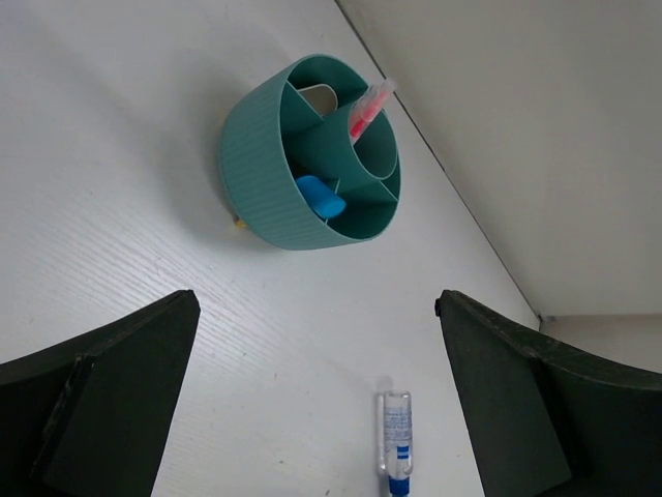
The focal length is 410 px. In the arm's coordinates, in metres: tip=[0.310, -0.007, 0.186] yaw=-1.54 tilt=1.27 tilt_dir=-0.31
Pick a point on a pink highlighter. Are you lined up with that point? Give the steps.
Pink highlighter: pixel (368, 106)
Where the gripper would land if it went straight down: (125, 321)
Error right in the image ~ 0.081 m
Error up in the image ~ 0.136 m
Image right, in the arm's axes = (cos(yaw), sin(yaw)) = (cos(-1.54), sin(-1.54)) = (0.031, -1.000)
Image up, in the arm's axes = (-sin(yaw), cos(yaw)) = (1.000, 0.031)
Move = error right * image right + error up * image up = 0.081 * (0.031, -1.000) + 0.136 * (1.000, 0.031) = (0.139, -0.077) m
Goal = tip + move = (0.310, -0.007) + (0.139, -0.077) = (0.449, -0.084) m
Distance to move = sqrt(0.139**2 + (-0.077)**2) = 0.159 m
Lined up (within 0.02 m)? 0.159 >= 0.02, so no
